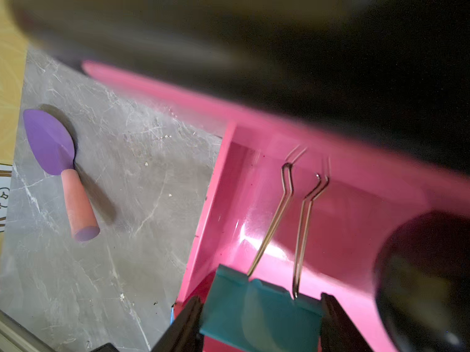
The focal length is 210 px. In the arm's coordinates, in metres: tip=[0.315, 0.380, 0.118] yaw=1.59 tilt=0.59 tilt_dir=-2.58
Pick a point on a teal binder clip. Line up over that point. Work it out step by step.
Teal binder clip: pixel (257, 305)
Spot straight below the gripper: (259, 306)
Error right in the picture ≈ 0.003 m
Error up in the picture ≈ 0.005 m
Picture right, in the arm's axes = (cos(yaw), sin(yaw)) = (cos(1.59), sin(1.59)) = (-0.019, 1.000)
Picture up, in the arm's axes = (-sin(yaw), cos(yaw)) = (-1.000, -0.019)
Move = error right × picture right + error up × picture up = 0.003 × (-0.019, 1.000) + 0.005 × (-1.000, -0.019) = (-0.005, 0.003) m
New position = tip + move = (0.315, 0.380) + (-0.005, 0.003) = (0.310, 0.383) m
Distance to move = √((-0.005)² + 0.003²) = 0.006 m
Lined up before the move (within 0.02 m)? 0.006 < 0.02, so yes
